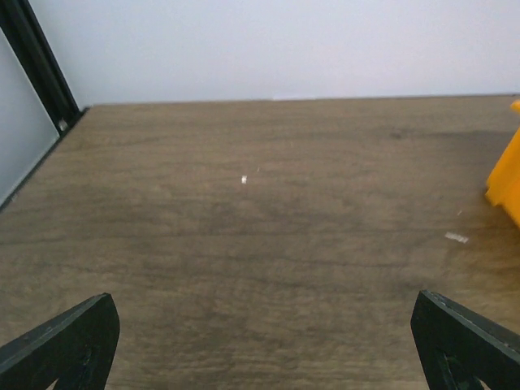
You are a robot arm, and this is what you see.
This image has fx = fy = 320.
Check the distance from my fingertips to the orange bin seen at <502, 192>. approx 255 mm
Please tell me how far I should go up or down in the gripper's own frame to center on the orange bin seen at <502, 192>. down by 33 mm
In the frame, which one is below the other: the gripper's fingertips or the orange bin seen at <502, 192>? the gripper's fingertips
